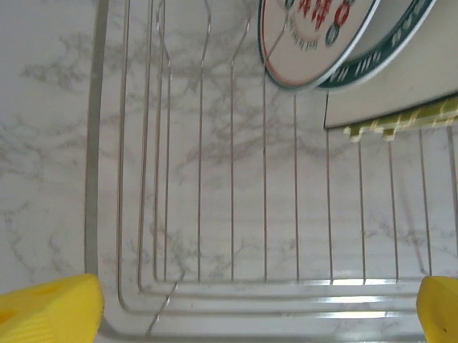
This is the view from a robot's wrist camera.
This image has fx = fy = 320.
### I need to know whether the dish rack at pixel (96, 173) is less than 10 cm from the hand's fingertips. Reply YES or NO.
NO

